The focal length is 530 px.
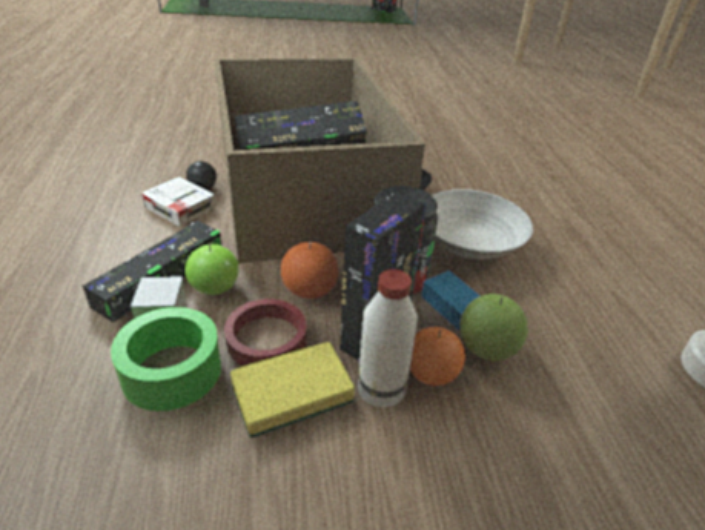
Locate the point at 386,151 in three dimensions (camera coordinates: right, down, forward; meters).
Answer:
(0.045, -0.152, 0.699)

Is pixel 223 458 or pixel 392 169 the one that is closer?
pixel 223 458

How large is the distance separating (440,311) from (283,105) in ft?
1.80

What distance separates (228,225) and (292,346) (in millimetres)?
301

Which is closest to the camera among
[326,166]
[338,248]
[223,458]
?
[223,458]

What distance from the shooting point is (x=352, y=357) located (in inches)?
24.55

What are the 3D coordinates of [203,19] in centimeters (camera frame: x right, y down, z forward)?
(-50.3, -83.2, 179.0)

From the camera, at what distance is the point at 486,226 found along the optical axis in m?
0.85

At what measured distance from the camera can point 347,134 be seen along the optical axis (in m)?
0.85

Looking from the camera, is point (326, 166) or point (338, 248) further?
point (338, 248)

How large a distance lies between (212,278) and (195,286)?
27 millimetres

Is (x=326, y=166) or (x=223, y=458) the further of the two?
(x=326, y=166)

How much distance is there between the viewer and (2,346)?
24.36 inches

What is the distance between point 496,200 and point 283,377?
0.48 m

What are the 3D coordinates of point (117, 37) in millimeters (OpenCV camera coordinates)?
(-685, -665, 1562)

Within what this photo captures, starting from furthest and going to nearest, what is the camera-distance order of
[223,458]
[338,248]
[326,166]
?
[338,248] → [326,166] → [223,458]

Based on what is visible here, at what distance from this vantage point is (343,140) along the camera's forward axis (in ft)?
2.82

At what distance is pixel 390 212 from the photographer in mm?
546

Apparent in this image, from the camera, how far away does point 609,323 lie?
2.263 feet

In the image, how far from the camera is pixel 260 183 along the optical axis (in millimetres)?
685

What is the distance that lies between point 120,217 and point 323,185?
341 millimetres

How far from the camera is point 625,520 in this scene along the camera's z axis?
18.94 inches

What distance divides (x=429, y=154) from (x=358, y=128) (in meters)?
0.26
